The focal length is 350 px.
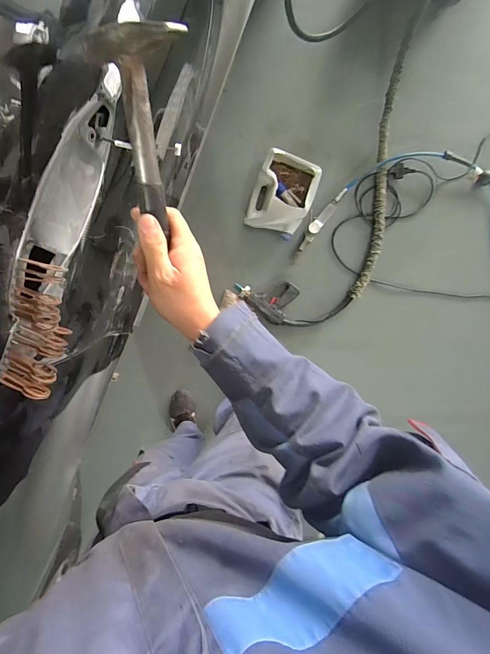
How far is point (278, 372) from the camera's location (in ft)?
1.24

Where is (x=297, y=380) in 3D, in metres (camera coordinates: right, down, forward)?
(0.057, 0.058, 0.397)

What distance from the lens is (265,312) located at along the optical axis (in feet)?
4.98

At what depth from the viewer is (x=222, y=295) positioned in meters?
1.52

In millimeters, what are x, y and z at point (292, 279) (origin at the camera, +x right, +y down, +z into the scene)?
(200, -212, 1522)

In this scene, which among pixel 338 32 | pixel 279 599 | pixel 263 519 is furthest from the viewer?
pixel 338 32

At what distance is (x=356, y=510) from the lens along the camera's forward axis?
1.021 ft

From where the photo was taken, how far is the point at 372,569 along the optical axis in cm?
26.9

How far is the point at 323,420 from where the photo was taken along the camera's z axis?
0.39m

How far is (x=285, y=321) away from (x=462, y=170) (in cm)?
117.9

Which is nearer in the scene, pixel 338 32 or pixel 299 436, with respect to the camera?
pixel 299 436

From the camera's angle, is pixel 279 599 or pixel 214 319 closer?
pixel 279 599

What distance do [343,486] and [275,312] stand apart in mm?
1202

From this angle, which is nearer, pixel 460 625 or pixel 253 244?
pixel 460 625

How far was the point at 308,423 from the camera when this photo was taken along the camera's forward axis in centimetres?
37.8

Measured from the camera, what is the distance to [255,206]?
145.8 cm

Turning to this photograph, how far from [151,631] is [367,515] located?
18.9 centimetres

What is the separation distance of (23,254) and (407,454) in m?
0.41

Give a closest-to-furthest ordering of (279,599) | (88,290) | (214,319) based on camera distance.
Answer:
(279,599)
(214,319)
(88,290)

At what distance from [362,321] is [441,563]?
1465 millimetres

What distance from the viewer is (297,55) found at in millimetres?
1471

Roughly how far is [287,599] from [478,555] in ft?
0.45

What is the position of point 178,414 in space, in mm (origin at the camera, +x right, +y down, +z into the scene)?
(-290, 369, 1486)
